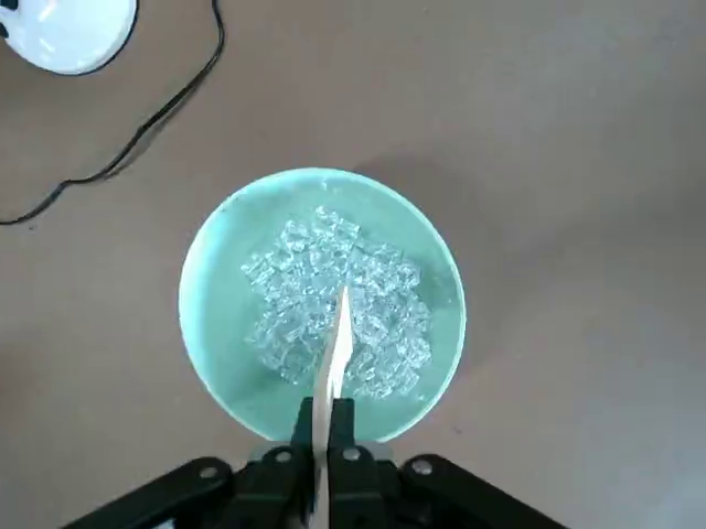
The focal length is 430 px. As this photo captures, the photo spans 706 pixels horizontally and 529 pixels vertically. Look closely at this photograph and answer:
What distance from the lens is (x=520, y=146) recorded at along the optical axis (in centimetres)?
34.7

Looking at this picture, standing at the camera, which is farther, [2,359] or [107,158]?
[2,359]

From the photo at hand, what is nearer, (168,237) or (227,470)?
(227,470)

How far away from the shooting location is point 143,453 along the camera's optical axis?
17.33 inches

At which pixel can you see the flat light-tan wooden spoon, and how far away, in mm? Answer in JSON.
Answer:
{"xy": [330, 358], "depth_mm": 142}

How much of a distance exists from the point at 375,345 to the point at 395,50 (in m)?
0.24

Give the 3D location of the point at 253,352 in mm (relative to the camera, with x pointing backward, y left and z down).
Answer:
(-350, 83, 70)

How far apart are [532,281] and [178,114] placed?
345 millimetres

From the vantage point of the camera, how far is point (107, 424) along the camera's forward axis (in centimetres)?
44.1

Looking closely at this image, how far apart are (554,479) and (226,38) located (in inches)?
19.32

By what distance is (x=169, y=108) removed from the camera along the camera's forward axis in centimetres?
38.1

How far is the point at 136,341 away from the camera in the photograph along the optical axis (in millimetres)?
421

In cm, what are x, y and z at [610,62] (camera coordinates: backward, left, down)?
(-32.9, -19.9, -15.9)

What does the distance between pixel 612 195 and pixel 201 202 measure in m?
0.35

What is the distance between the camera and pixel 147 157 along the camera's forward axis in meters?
0.39

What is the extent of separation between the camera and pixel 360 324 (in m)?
0.34

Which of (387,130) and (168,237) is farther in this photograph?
(168,237)

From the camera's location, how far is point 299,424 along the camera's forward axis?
129 mm
